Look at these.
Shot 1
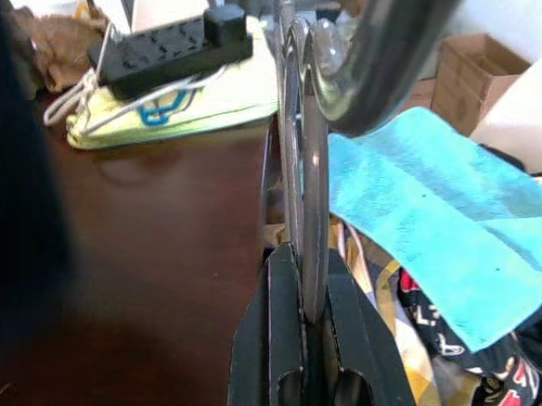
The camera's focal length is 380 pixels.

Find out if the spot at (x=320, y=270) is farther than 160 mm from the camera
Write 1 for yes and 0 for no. 0
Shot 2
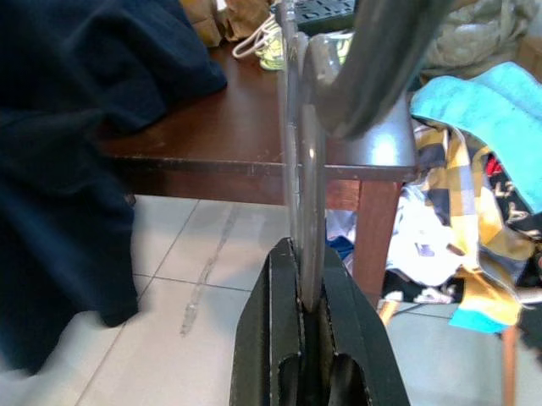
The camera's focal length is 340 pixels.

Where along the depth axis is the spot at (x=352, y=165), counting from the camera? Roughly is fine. 383 mm.
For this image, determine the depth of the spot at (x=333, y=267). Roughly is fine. 83 mm.
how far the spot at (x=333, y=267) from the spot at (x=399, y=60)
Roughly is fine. 50 mm.
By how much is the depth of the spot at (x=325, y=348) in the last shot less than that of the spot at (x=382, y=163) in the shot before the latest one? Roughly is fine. 366 mm.
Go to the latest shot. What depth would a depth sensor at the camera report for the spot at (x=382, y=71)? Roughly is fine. 49 mm.
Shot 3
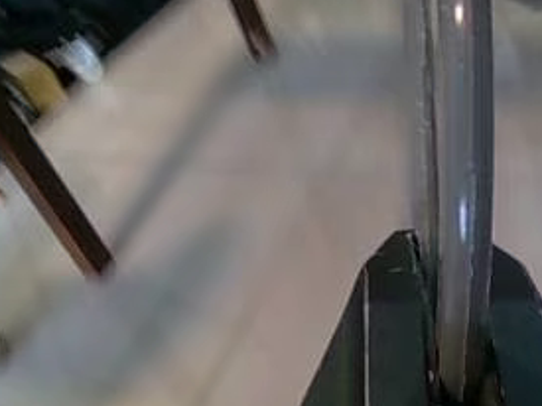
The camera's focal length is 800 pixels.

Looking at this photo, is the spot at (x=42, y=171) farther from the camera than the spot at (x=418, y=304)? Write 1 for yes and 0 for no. 1
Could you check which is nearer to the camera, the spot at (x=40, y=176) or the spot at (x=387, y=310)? The spot at (x=387, y=310).
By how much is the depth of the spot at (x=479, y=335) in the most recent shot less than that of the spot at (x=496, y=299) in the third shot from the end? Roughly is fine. 269 mm.
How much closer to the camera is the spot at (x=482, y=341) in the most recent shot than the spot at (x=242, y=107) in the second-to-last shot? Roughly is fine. 423 mm.
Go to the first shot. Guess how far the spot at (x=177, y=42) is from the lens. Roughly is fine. 483 mm.
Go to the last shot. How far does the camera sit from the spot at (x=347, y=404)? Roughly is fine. 74 mm.
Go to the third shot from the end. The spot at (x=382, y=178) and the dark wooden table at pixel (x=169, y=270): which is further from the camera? The spot at (x=382, y=178).
